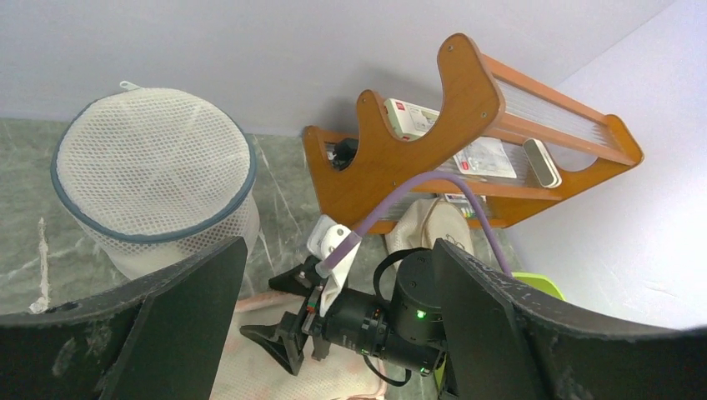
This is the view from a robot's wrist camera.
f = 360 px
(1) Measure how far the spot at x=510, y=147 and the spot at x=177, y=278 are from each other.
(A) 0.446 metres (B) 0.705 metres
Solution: (B) 0.705 metres
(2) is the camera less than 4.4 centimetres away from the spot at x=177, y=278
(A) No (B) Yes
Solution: (A) No
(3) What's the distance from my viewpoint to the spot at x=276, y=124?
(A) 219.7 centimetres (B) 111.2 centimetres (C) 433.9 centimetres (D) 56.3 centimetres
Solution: (D) 56.3 centimetres
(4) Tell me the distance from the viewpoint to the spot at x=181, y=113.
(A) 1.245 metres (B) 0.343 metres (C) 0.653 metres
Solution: (B) 0.343 metres
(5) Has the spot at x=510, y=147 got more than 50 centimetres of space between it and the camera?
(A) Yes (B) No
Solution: (A) Yes
